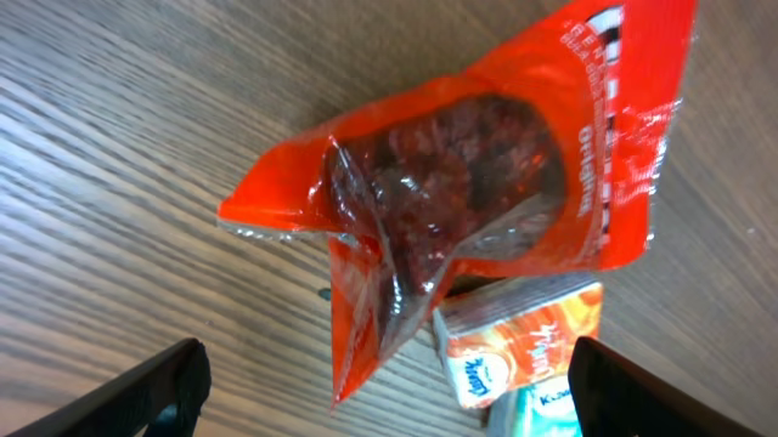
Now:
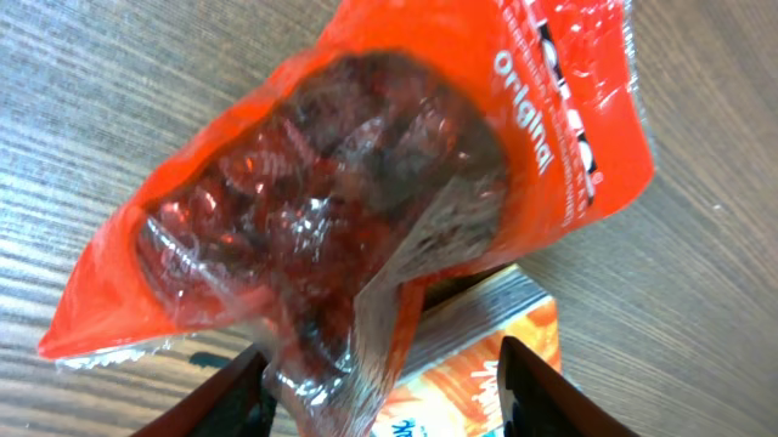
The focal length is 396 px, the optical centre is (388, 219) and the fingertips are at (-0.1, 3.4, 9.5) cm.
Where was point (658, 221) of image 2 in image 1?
[695, 237]
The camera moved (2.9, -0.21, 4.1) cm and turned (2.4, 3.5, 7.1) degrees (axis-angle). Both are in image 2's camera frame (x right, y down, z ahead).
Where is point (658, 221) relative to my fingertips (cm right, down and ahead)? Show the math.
Match in image 1: (695, 237)
Lens distortion: small
Corrected for the turn = (695, 237) rotated by (-2.4, -3.5, -7.1) degrees = (659, 217)
Parallax in y = 217 - 221 = -4 px, too small to triangulate
Depth by eye ≈ 18.1 cm
Right of the camera ≈ 12.5 cm
Down from the camera ≈ 0.1 cm
Offset = (right, down, depth) - fingertips = (12.5, 0.1, 18.1) - (-0.1, 3.4, 9.5) = (12.6, -3.3, 8.6) cm
Between the fingers? no
